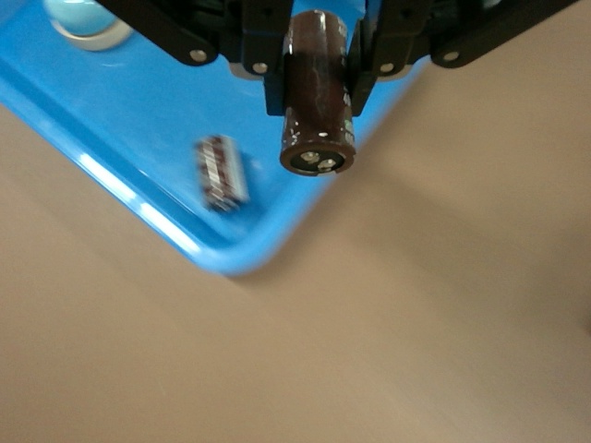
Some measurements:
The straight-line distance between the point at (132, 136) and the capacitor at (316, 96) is 196 mm.
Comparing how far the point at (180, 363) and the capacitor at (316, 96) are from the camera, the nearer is the capacitor at (316, 96).
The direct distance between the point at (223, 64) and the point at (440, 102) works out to 174 mm.
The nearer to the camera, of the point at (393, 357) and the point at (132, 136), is the point at (393, 357).
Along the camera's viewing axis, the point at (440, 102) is 276 mm out.
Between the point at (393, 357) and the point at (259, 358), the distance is 90 mm.
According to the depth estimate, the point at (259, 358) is 239 mm from the camera.
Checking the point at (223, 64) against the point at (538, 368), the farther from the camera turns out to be the point at (223, 64).
